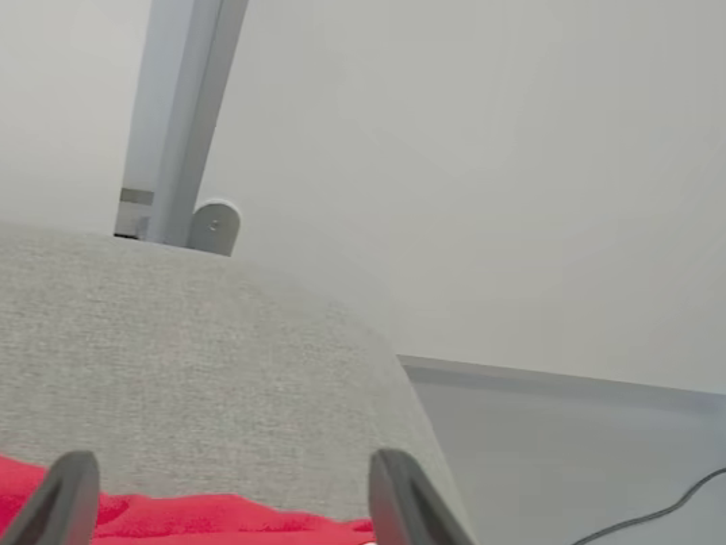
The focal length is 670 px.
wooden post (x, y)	can't see any wooden post
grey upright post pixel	(196, 70)
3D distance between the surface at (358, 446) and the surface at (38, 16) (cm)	33.9
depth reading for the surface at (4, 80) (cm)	43.3
